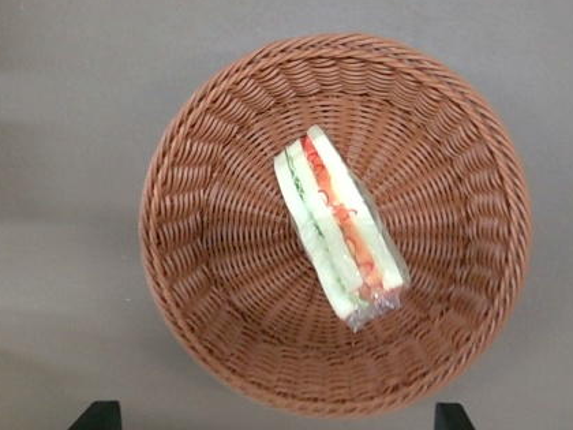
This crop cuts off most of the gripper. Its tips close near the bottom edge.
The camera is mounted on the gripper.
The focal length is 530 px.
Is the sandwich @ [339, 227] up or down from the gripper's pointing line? up
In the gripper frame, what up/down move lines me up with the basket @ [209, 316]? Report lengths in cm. 5.5 down
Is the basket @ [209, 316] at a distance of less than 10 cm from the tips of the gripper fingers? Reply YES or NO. NO
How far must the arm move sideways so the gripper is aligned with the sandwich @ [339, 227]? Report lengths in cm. 2.5 right
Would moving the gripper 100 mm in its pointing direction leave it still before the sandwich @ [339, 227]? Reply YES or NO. YES
